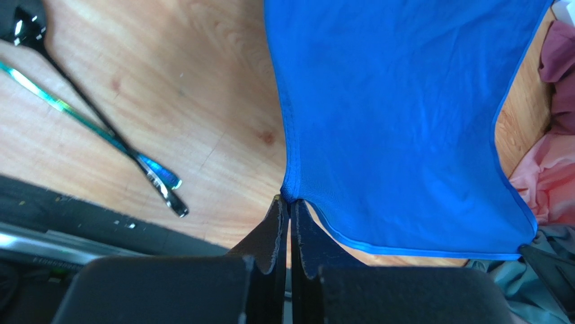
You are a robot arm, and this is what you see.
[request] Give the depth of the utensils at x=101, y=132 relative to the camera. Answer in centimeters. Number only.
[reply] 21.2
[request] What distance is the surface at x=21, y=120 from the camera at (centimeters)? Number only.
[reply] 18.9
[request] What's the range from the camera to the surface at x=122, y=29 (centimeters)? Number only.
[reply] 20.2
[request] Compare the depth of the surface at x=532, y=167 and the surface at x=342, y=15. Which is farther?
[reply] surface at x=532, y=167
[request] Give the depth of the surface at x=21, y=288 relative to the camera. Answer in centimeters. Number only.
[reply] 19.2
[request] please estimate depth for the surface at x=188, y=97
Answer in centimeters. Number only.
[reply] 23.7
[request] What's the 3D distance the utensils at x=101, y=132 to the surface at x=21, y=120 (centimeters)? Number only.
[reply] 4.4
